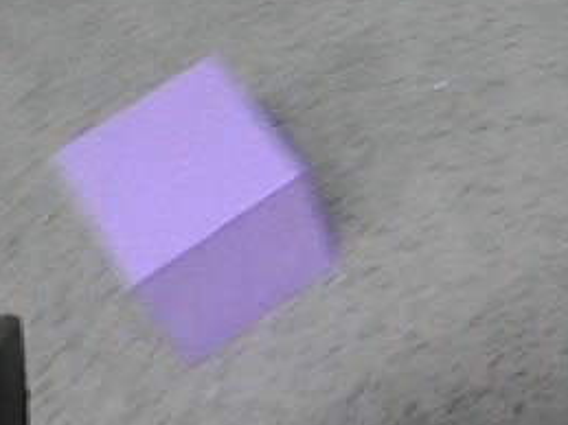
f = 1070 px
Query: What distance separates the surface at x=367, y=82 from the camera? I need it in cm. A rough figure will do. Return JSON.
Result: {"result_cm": 41}
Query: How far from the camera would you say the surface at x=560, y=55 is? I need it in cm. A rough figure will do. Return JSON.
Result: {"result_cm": 40}
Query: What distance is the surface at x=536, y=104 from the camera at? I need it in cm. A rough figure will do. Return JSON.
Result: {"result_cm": 39}
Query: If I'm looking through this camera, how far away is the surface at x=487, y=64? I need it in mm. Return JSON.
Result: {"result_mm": 401}
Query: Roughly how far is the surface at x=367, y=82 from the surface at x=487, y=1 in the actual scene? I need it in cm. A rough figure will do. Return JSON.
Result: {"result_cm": 6}
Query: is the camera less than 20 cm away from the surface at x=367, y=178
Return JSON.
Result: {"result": false}
